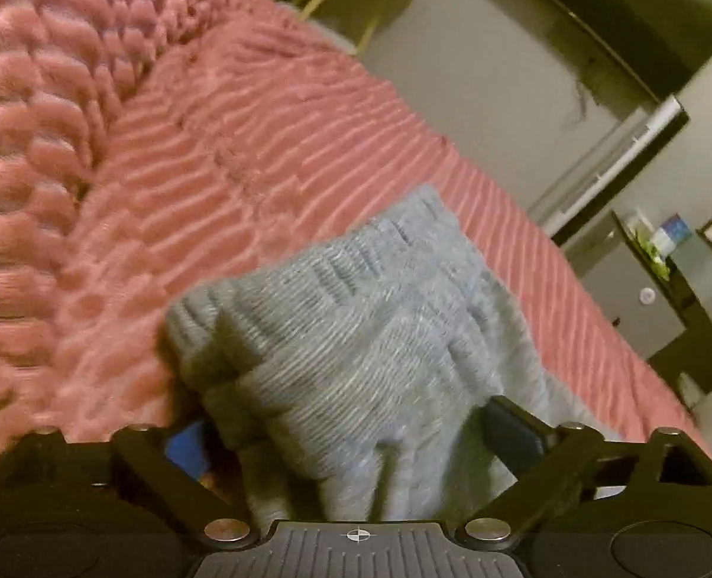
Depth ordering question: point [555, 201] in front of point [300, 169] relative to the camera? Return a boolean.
False
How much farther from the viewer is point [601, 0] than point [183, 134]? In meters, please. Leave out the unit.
0.983
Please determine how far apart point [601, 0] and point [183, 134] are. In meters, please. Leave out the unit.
1.708
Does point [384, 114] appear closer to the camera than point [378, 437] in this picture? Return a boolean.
False
